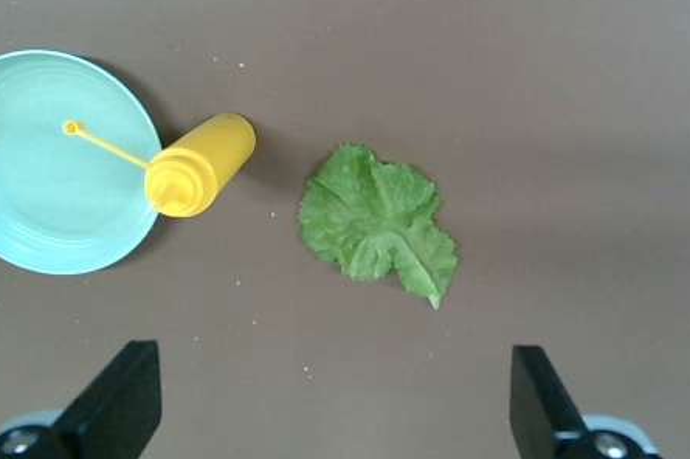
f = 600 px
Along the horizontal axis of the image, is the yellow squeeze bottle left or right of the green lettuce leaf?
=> left
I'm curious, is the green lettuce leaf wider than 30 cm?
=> no
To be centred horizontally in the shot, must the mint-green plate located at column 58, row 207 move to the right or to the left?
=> right
